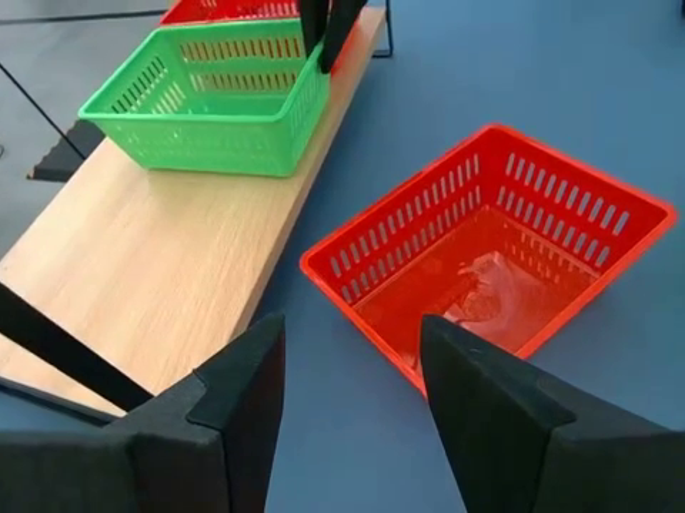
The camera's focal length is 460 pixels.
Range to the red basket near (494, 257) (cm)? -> 29.7 cm.
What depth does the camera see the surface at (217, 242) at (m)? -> 0.283 m.
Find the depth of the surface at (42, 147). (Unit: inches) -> 91.2 in.
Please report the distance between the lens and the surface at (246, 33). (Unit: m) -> 0.333 m.
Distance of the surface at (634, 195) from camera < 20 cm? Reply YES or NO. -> NO.
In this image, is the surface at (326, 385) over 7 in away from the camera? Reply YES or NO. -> YES.
